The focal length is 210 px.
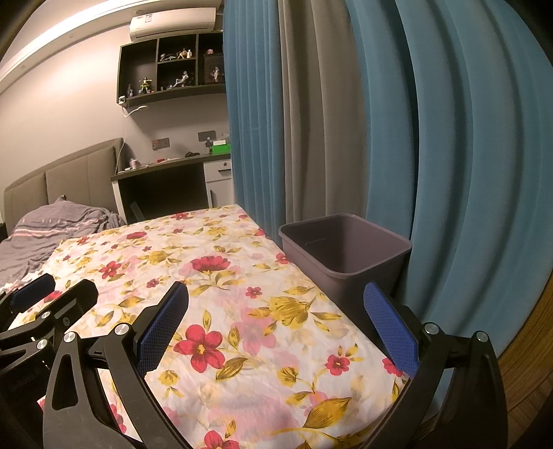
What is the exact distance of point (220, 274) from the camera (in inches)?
15.68

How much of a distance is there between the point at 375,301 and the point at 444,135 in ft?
1.142

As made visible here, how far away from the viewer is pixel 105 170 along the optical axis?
1.348 meters

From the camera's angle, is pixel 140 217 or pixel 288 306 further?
pixel 140 217

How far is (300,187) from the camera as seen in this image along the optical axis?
648mm

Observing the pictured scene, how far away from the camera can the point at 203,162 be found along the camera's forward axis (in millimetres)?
1436

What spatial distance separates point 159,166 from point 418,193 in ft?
4.964

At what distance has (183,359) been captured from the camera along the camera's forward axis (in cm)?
21.7

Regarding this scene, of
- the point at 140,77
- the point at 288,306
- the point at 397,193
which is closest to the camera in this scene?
the point at 288,306

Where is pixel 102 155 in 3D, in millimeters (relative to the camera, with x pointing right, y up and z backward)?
(-1494, 609, -1325)

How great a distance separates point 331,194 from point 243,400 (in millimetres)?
514

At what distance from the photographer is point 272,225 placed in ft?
2.834

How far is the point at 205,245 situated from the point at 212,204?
3.663 ft

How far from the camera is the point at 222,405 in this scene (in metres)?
0.162

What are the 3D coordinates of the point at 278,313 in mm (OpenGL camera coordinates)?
(5, -131, -300)

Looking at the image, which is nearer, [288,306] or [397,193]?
[288,306]

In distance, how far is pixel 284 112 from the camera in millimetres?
630

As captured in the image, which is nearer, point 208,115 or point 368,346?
point 368,346

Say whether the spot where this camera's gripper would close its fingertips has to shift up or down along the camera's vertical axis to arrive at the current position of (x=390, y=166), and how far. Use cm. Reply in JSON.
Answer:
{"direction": "up", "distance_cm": 16.5}

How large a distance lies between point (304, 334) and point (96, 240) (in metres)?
0.743

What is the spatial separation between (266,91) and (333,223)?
0.550m

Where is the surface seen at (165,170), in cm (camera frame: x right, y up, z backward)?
(-89.5, 45.7, -154.6)

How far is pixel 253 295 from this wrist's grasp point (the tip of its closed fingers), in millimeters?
229

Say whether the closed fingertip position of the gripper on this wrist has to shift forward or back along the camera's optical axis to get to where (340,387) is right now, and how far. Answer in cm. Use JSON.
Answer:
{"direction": "forward", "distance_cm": 4.9}

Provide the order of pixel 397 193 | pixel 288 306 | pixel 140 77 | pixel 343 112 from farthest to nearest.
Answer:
pixel 140 77 > pixel 343 112 > pixel 397 193 > pixel 288 306

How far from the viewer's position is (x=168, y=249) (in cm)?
49.8

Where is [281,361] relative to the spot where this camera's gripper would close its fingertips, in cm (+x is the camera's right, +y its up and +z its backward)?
(0.6, -12.8, -9.2)
